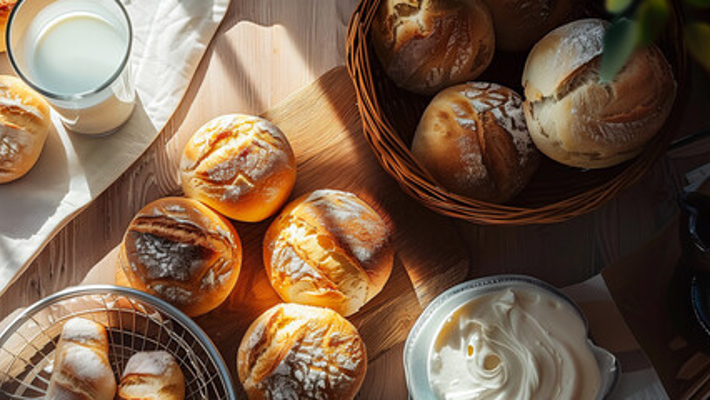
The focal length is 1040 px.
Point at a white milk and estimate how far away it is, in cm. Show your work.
Pixel: (77, 54)
Edges: (32, 72), (124, 35)
Size in pixels = √((124 − 32)² + (72 − 35)²) = 99 px
Real size ≈ 6.9 cm
Distance from the camera = focal length × real size / size in pixels = 1040 × 6.9 / 99 = 72.5 cm
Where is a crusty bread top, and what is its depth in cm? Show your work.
Pixel: (329, 250)
Edges: (265, 245), (390, 257)
Size in pixels = √((390 − 265)² + (257 − 245)²) = 126 px
Real size ≈ 8.4 cm
Distance from the camera = focal length × real size / size in pixels = 1040 × 8.4 / 126 = 69.3 cm
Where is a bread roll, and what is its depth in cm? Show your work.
Pixel: (590, 102)
Edges: (524, 75), (664, 120)
Size in pixels = √((664 − 524)² + (120 − 75)²) = 147 px
Real size ≈ 9.4 cm
Distance from the camera = focal length × real size / size in pixels = 1040 × 9.4 / 147 = 66.5 cm
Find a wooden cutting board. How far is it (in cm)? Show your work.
Pixel: (355, 174)
Edges: (345, 74), (362, 394)
Size in pixels = √((362 − 345)² + (394 − 74)²) = 320 px
Real size ≈ 23.2 cm
Distance from the camera = focal length × real size / size in pixels = 1040 × 23.2 / 320 = 75.4 cm
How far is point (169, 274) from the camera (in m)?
0.691
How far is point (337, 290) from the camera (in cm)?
70.1
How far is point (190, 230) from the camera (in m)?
0.694
